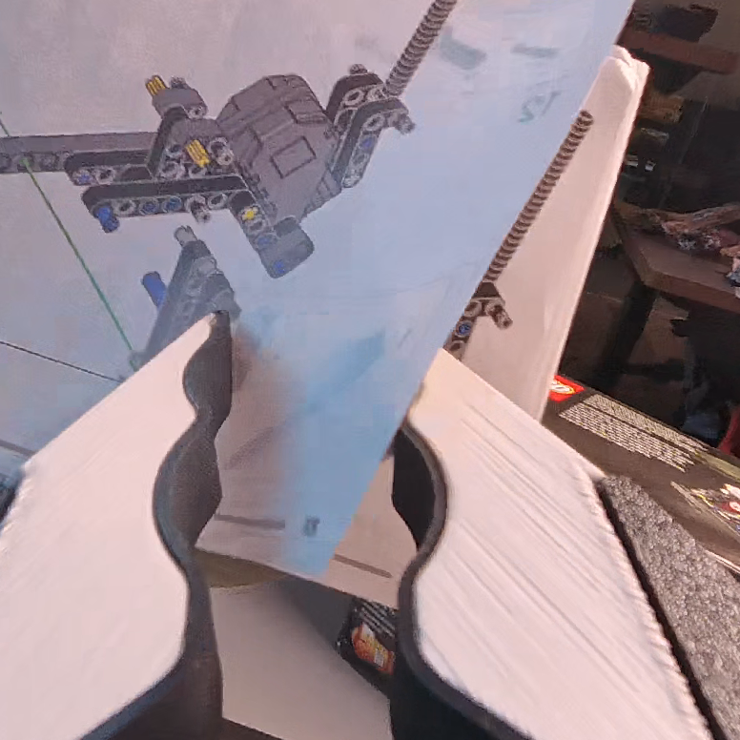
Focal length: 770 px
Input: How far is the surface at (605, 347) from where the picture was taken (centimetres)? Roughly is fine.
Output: 187 cm.
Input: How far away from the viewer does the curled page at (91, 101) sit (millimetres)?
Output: 164 mm.
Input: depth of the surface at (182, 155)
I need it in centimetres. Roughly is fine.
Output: 16 cm.
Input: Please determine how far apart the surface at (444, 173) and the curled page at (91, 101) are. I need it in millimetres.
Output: 86 mm.
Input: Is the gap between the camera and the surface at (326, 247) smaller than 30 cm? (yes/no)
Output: Yes.
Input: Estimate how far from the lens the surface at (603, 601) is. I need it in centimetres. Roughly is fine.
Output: 8 cm.
